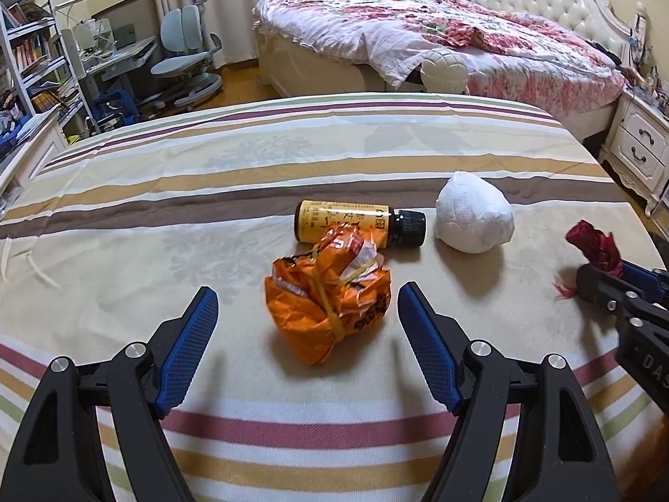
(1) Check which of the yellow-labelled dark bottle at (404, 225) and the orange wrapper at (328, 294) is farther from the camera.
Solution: yellow-labelled dark bottle
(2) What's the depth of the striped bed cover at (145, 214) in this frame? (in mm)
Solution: 201
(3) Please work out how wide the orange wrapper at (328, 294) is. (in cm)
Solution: 5.1
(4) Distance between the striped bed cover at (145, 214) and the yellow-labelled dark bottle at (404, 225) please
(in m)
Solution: 0.184
